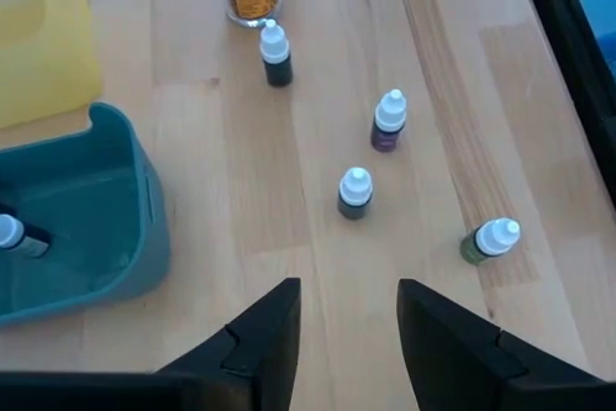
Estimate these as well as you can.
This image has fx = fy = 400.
Seen from the wrist camera, the teal bin at <75, 180> is offset from the fingertips by 6 inches to the left.
The forward distance from the fingertips along the gripper's pointing direction to the teal bin at <75, 180> is 6 inches.
To be level with the bottle at <9, 235>, the gripper must still advance 4 inches.
